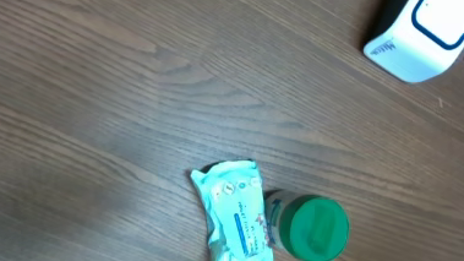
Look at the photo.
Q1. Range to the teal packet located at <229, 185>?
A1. approx. 42.3 cm

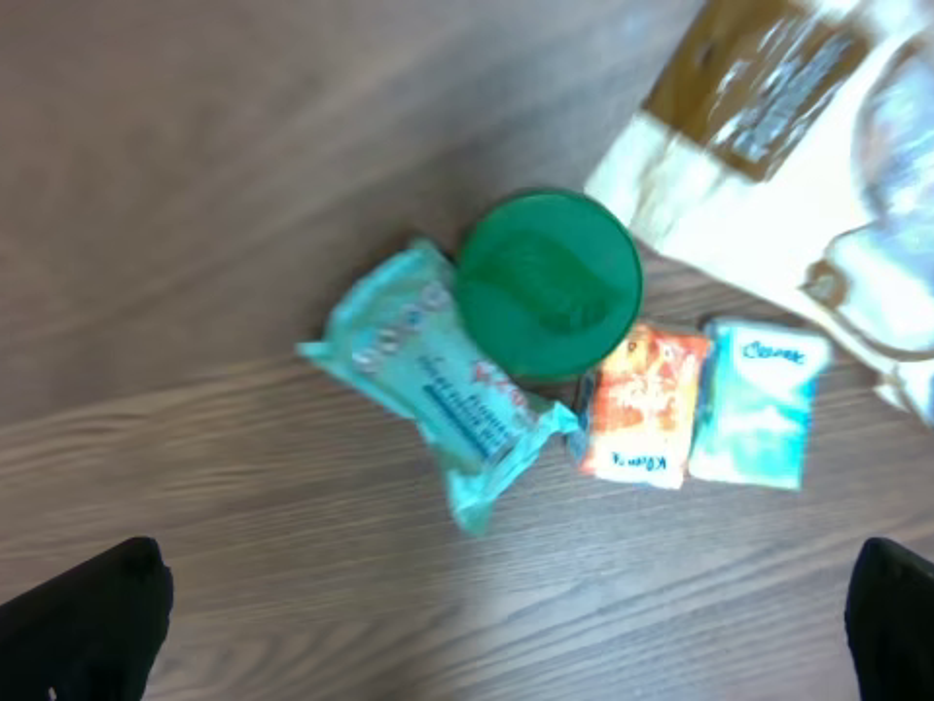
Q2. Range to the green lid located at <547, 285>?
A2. approx. 22.1 cm

